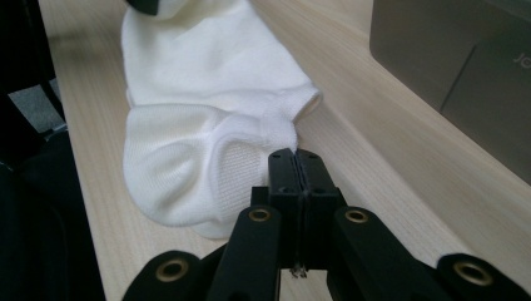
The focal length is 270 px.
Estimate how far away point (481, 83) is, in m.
0.122
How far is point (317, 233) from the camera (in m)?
0.075
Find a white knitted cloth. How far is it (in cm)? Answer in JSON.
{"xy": [222, 90], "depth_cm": 12.2}
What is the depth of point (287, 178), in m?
0.082
